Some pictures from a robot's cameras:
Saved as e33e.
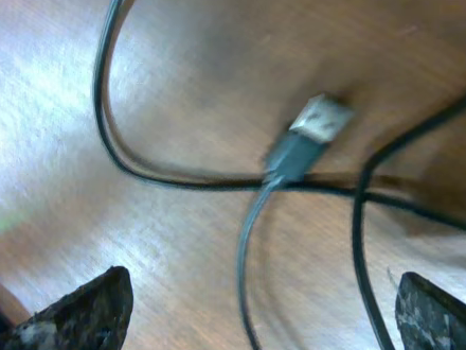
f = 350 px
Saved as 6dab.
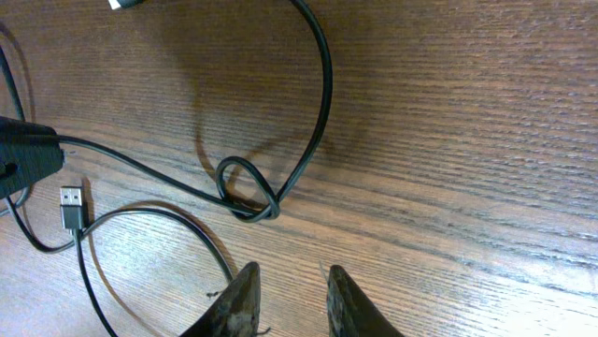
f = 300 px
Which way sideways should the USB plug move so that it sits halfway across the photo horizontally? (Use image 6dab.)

Right

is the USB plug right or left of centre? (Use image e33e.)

Right

